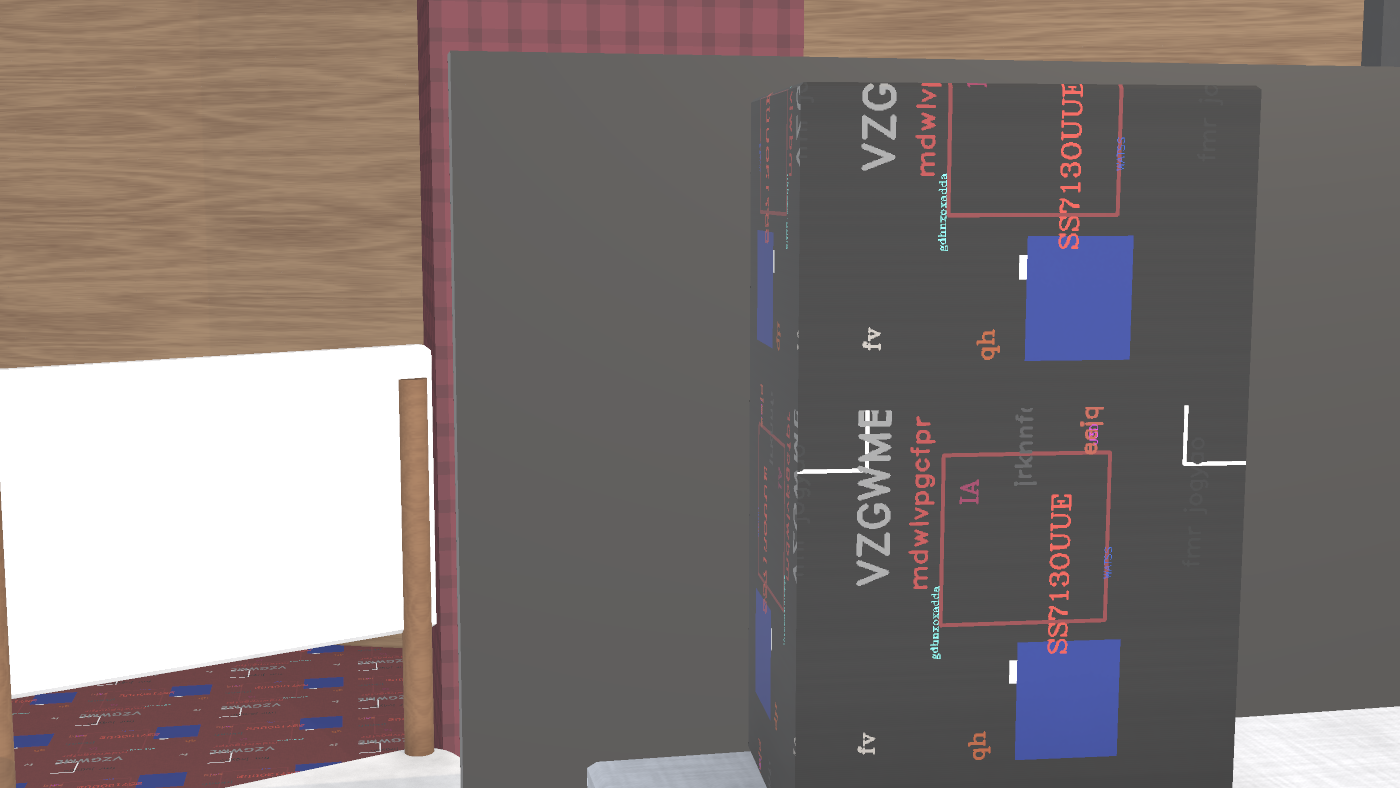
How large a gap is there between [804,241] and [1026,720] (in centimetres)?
10.8

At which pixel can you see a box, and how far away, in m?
(998, 432), 0.329 m

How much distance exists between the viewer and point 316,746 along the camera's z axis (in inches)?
117.40

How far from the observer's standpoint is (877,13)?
10.799ft

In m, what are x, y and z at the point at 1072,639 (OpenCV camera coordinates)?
(0.075, 0.050, 0.336)

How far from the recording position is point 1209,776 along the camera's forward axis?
0.343 m

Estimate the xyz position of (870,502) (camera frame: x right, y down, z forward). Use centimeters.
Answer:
(3.4, 2.1, 32.8)

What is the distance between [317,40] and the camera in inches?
137.18

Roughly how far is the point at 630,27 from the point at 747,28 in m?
0.178

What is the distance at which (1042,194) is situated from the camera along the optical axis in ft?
1.063

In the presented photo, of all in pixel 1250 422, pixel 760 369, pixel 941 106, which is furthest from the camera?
pixel 1250 422

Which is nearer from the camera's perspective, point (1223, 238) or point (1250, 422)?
point (1223, 238)

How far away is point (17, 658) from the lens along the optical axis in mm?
1362

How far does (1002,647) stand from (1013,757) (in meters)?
0.023

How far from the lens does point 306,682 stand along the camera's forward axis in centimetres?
336.8

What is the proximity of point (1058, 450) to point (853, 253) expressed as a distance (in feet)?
0.189

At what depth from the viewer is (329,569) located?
1.516 metres

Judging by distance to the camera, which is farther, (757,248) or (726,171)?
(726,171)
